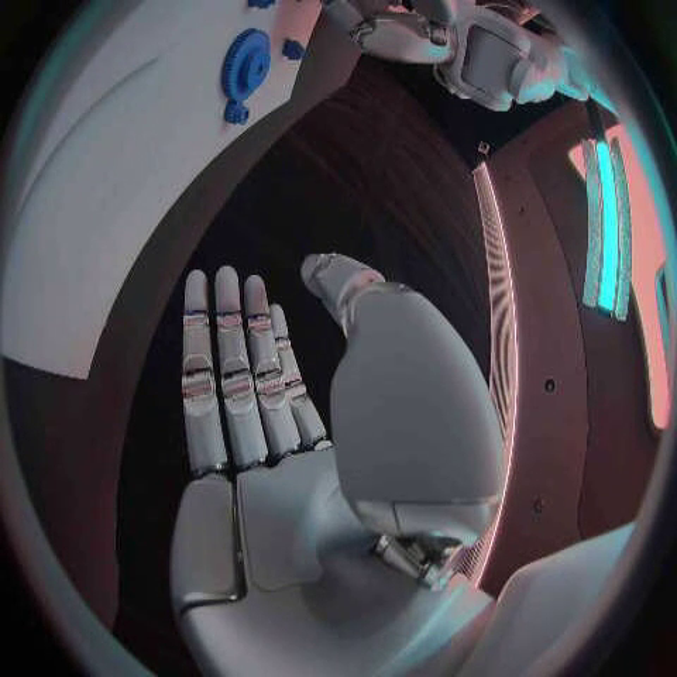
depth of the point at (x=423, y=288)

0.924 m.

